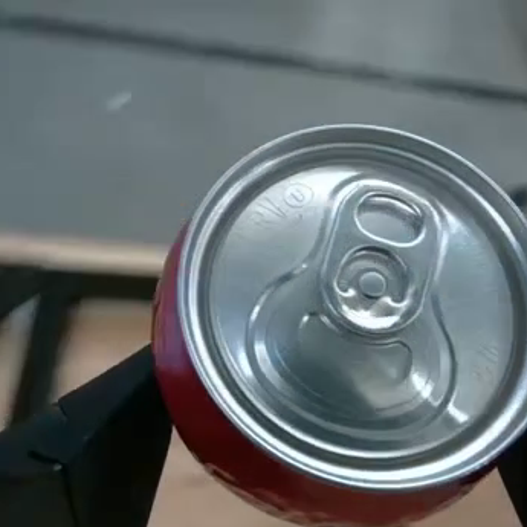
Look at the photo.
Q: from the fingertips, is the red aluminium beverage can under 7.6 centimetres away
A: Yes
